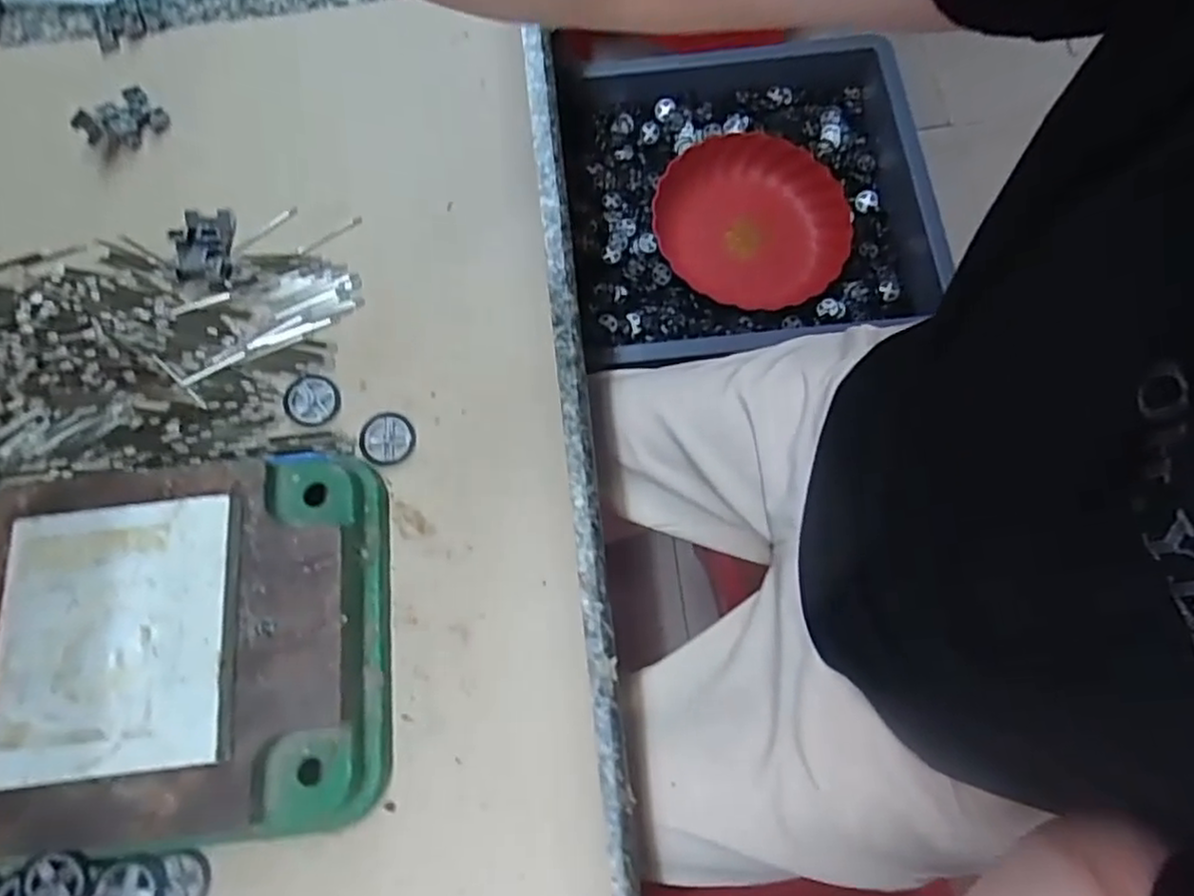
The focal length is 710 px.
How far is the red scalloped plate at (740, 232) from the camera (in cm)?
89.9
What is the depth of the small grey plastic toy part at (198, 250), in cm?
39.9
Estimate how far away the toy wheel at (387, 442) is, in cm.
36.3
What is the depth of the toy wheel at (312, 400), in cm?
37.0
